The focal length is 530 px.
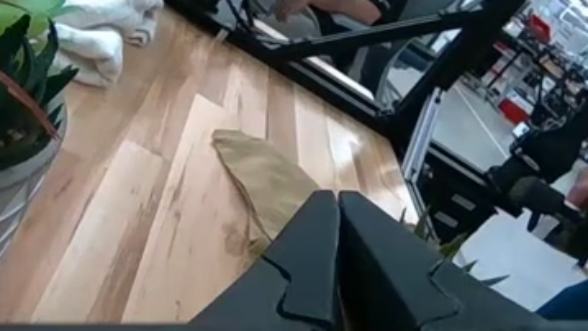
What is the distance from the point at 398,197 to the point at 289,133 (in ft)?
0.545

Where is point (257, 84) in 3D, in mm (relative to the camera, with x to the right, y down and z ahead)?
(-47, -106, 689)

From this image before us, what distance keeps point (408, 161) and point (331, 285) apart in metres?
0.719

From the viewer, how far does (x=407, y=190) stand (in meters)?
0.706

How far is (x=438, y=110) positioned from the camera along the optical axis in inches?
31.77

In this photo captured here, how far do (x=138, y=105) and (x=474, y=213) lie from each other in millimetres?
623

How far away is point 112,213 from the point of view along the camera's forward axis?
0.365 meters

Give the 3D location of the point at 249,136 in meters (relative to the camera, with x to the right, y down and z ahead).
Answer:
(-0.046, -0.030, 0.552)

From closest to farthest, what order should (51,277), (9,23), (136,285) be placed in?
(9,23)
(51,277)
(136,285)

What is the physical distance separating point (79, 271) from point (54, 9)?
17.3cm

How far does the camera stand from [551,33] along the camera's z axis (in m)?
4.078

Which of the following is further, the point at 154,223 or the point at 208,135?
the point at 208,135

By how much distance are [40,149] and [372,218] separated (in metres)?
0.116

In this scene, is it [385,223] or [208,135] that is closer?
[385,223]

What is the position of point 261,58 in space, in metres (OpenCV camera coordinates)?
(-0.048, -0.157, 0.768)

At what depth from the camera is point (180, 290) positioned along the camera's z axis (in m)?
0.354

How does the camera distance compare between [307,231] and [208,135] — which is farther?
[208,135]

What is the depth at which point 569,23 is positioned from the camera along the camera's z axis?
13.164 feet

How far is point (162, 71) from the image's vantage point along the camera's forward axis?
559mm

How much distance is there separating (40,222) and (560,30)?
4.475 metres

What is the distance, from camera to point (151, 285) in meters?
0.342

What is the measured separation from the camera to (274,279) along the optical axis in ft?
0.227

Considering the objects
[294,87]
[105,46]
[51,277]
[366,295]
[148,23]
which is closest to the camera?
[366,295]
